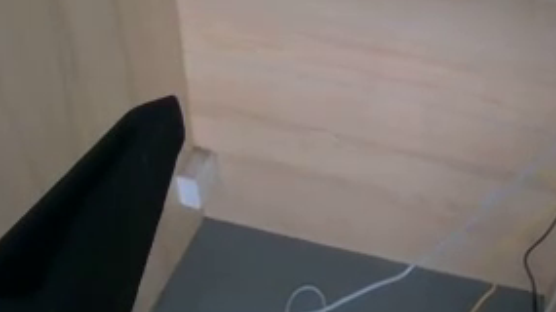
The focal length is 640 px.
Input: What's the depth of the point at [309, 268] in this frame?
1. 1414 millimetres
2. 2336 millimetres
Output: 1
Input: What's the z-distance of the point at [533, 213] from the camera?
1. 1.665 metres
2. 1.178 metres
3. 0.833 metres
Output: 2
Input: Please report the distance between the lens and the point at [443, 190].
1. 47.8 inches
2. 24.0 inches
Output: 1
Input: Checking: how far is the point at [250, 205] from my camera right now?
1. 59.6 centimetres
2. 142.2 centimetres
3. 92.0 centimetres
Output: 2
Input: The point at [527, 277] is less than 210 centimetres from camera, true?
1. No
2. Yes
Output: 2
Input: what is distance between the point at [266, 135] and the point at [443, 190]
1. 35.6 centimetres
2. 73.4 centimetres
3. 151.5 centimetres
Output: 1
